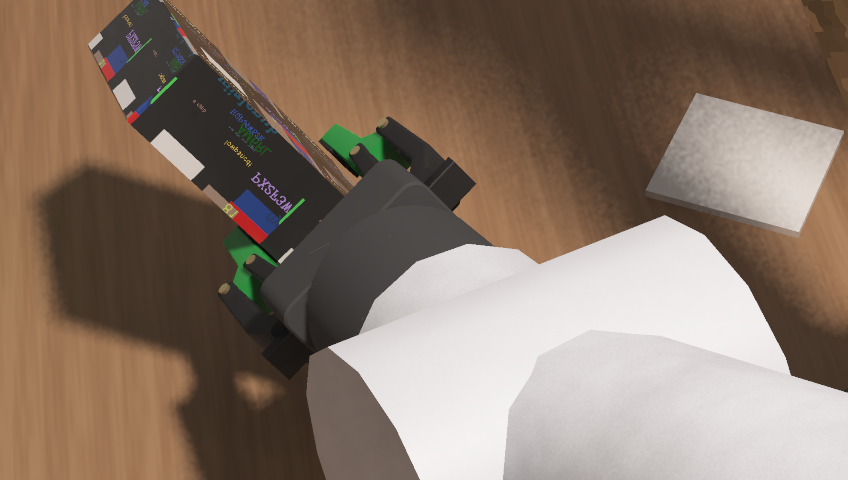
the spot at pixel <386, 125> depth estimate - 88cm
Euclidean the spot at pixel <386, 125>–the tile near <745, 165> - 25cm
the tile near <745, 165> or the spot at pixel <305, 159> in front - The spot at pixel <305, 159>
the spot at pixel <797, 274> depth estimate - 102cm
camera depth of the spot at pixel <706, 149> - 108cm
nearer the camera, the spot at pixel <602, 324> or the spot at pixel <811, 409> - The spot at pixel <811, 409>
